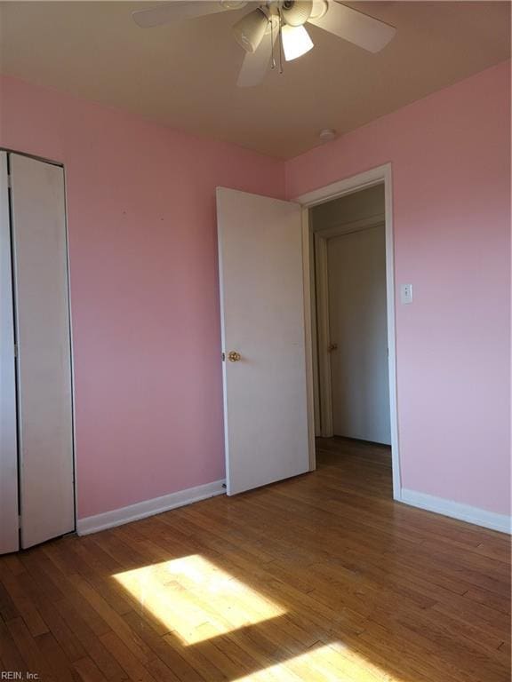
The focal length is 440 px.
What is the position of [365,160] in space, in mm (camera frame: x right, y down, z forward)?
(739, -1217, 2992)

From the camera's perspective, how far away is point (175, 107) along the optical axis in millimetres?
2678

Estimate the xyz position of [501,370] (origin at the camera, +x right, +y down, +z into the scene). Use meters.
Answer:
(1.30, 0.16, 2.36)

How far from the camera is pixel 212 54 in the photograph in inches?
84.7

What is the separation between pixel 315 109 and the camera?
9.05 feet

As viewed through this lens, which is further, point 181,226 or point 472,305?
point 181,226

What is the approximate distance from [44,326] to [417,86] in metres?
2.47

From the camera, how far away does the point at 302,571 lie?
204 cm

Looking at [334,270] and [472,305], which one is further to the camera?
[334,270]

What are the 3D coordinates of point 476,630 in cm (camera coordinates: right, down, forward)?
(80, 105, 160)

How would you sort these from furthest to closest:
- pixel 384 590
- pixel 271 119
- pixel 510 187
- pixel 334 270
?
pixel 334 270
pixel 271 119
pixel 510 187
pixel 384 590

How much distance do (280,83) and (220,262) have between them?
1.09 m

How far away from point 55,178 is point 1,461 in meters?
1.53

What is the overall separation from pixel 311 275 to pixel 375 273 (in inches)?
27.1

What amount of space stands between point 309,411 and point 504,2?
267 centimetres

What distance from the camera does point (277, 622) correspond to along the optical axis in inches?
65.8

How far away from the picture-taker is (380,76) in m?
2.42

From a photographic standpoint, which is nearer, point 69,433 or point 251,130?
point 69,433

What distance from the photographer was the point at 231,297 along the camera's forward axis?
3000mm

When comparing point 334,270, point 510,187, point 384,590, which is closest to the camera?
point 384,590

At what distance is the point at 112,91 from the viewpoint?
2.47 metres

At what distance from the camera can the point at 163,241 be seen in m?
2.87

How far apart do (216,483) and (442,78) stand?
9.34 ft
